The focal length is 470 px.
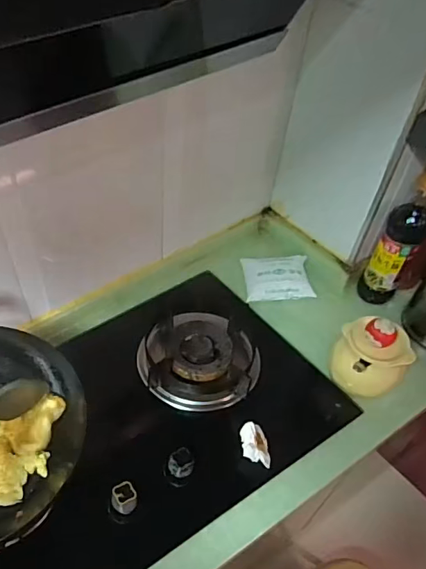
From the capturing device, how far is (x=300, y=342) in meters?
1.028

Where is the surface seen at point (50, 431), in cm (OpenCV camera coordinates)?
(-22.9, 20.8, 61.6)

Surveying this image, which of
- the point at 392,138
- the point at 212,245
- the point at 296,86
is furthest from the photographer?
the point at 212,245

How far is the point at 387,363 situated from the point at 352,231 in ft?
1.026

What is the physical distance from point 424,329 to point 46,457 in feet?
2.432

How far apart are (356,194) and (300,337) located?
28.9 centimetres

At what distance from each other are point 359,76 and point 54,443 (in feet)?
2.527

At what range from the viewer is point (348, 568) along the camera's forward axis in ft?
3.674

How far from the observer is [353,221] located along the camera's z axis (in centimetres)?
100.7

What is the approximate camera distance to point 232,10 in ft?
3.245

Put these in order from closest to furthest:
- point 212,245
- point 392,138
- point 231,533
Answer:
point 231,533
point 392,138
point 212,245

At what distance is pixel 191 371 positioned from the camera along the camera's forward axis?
0.818 m

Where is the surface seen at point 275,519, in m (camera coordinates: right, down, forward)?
(0.100, 0.369, 0.692)

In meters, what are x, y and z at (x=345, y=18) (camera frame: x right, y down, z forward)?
(0.200, -0.402, 0.904)

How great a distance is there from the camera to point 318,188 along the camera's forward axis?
1.047 m

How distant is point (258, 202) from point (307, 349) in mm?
349

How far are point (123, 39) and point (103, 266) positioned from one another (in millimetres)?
441

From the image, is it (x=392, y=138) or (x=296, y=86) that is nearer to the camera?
(x=392, y=138)

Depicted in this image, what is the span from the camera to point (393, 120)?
34.58 inches

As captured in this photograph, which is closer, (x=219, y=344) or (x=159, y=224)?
(x=219, y=344)

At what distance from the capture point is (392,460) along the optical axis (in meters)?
1.597

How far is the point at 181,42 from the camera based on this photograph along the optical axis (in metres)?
1.144

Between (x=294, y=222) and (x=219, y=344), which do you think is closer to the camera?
(x=219, y=344)
